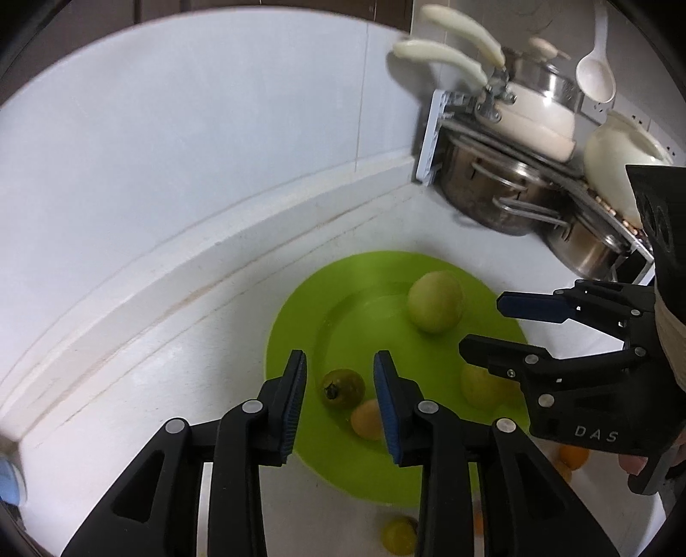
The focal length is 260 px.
the spot at (536, 359) z-depth: 9.3 cm
depth reading for the spot at (352, 78): 21.2 cm
camera depth of the spot at (306, 175): 26.5 cm
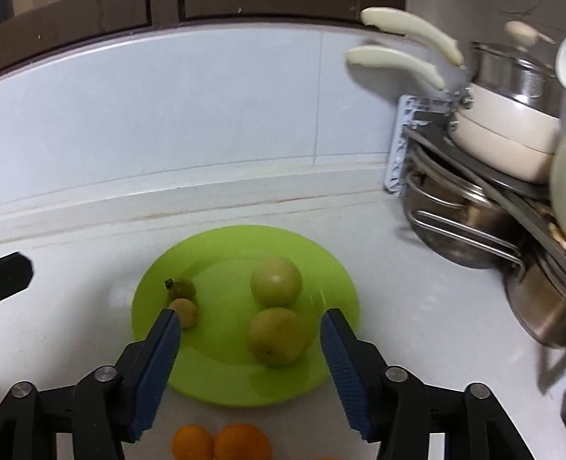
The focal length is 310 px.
the spot at (325, 19) z-depth: 37.1 cm
depth reading for the spot at (345, 419): 20.9 cm
camera depth of the spot at (267, 211): 43.0 cm
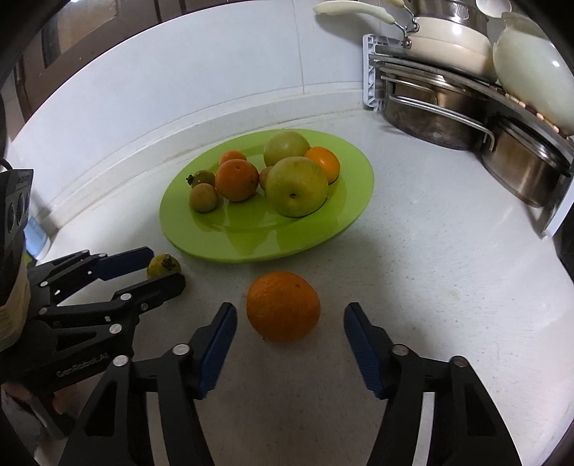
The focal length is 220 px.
the spot at (229, 368) z-depth: 11.6 cm
depth reading for the spot at (309, 231): 15.5 cm
camera depth of the spot at (112, 186): 29.4 cm
